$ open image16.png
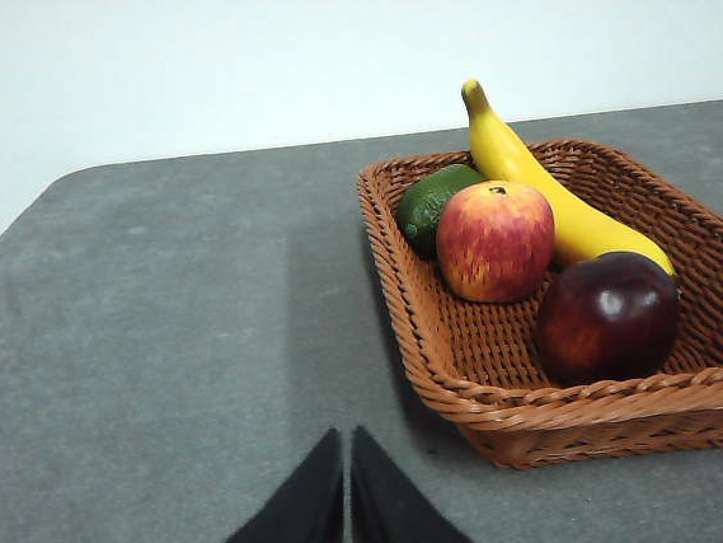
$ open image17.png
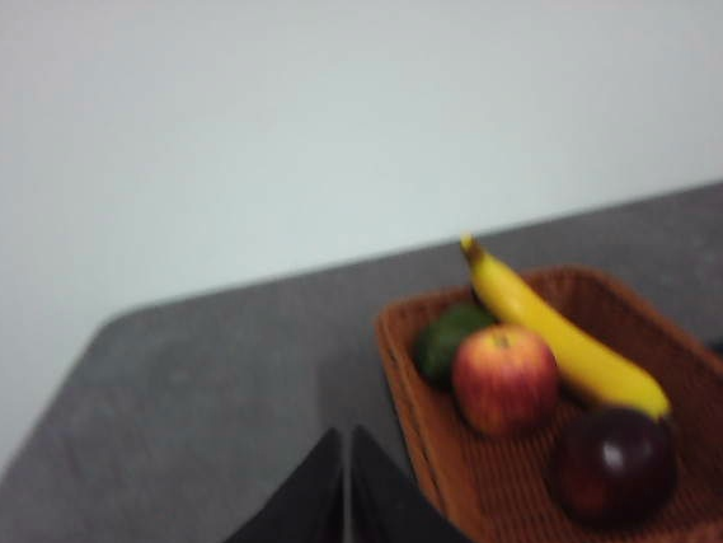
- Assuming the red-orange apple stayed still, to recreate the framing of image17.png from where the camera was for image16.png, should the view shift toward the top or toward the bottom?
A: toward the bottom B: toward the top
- B
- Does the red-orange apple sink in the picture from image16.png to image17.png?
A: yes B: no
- A
